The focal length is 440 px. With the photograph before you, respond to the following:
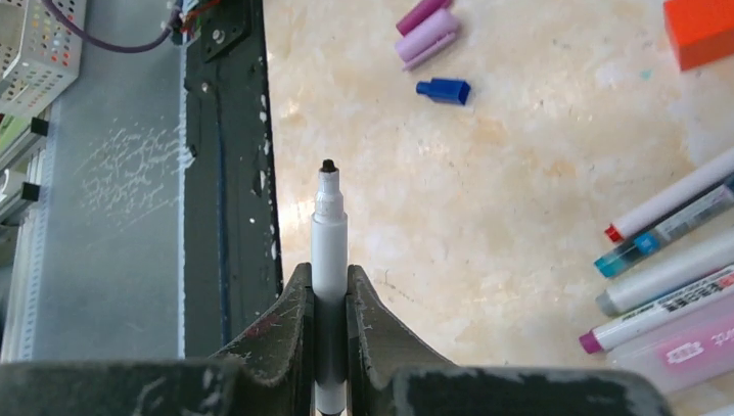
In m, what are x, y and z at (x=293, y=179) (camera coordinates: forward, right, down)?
(0.356, -0.059, -0.023)

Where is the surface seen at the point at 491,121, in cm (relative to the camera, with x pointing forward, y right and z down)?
(26.7, 7.4, -5.2)

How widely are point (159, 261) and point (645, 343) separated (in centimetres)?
40.7

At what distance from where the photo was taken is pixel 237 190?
1.286ft

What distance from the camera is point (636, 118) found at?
22.3 centimetres

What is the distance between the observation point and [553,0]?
261mm

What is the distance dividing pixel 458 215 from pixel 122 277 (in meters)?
0.390

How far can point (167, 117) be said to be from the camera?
1.600 feet

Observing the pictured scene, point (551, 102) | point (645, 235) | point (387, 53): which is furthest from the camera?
point (387, 53)

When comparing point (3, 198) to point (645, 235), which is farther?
point (3, 198)

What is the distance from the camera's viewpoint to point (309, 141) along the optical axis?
13.96 inches

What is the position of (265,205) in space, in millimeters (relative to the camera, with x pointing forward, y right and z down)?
(367, -85, -2)

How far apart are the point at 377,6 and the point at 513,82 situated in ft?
0.452

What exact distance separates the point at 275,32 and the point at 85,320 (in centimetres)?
39.6

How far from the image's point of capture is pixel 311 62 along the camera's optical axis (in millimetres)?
374

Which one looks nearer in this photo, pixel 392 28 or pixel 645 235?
pixel 645 235

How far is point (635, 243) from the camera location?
20.5 centimetres

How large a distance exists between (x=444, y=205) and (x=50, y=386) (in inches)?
9.92

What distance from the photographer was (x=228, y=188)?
400mm

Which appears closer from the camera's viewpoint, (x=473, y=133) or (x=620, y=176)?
(x=620, y=176)

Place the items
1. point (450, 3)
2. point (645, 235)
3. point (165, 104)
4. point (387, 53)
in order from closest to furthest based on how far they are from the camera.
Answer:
point (645, 235) → point (450, 3) → point (387, 53) → point (165, 104)

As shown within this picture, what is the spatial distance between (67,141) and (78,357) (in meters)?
0.340

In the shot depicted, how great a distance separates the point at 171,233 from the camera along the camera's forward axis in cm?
43.2
